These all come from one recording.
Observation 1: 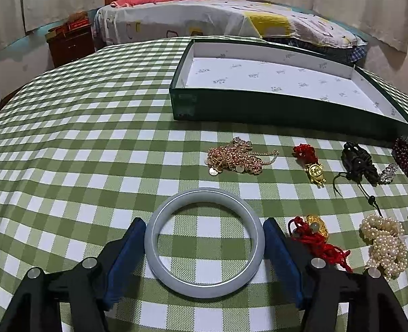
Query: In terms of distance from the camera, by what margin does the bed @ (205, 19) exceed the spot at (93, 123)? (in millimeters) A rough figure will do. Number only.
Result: 396
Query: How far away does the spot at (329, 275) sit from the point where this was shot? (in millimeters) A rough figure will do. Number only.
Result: 62
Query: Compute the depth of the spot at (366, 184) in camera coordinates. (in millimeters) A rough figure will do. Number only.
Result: 144
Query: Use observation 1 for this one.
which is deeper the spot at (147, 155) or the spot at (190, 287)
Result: spot at (147, 155)
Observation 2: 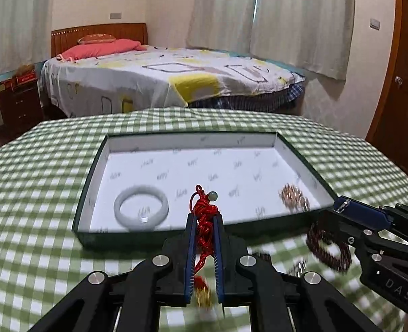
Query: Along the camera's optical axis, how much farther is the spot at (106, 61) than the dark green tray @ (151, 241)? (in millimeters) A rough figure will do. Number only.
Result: 914
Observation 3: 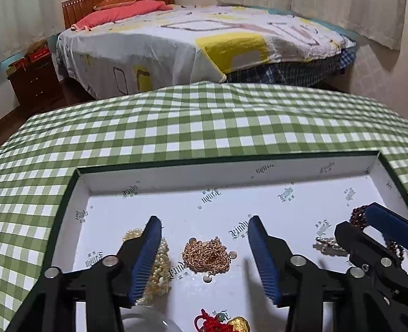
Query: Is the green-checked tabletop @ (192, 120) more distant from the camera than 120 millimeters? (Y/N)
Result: Y
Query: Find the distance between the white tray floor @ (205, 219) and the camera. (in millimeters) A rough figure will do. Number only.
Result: 169
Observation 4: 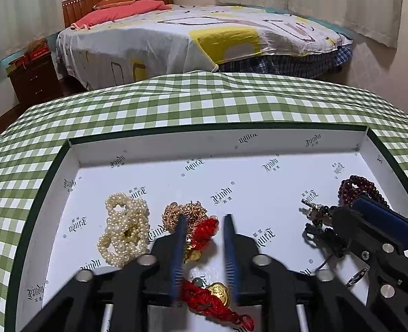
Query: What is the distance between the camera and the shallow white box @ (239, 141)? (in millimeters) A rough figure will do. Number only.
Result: 187
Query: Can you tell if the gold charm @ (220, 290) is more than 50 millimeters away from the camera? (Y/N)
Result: Y
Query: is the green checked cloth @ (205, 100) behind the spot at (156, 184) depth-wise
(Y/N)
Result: Y
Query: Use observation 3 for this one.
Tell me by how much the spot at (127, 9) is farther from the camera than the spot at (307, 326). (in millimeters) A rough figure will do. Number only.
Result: 1343
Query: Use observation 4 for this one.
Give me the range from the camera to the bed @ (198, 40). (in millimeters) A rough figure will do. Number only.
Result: 366
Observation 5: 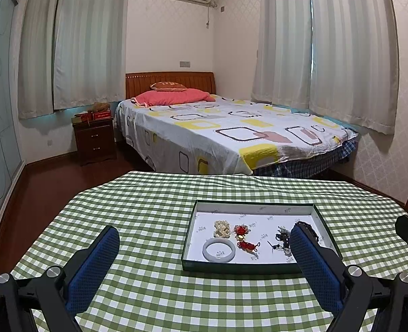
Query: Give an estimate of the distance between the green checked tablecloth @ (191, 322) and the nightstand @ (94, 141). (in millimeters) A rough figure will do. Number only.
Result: 2142
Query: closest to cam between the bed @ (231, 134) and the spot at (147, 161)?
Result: bed @ (231, 134)
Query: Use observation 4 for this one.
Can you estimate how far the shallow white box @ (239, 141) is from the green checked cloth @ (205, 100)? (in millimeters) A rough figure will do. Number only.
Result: 99
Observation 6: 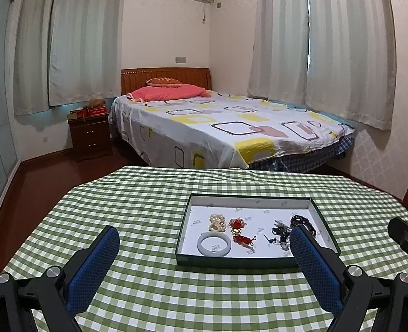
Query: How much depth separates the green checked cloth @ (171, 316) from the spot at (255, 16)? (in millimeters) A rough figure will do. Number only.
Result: 1748
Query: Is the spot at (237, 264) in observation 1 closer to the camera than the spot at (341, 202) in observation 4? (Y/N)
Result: Y
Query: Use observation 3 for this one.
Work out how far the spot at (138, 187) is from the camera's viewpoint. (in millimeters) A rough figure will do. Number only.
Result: 186
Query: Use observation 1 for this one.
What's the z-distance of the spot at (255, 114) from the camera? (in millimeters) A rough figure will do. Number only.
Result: 184
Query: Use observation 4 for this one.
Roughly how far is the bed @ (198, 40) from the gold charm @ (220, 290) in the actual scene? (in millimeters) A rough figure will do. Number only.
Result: 419
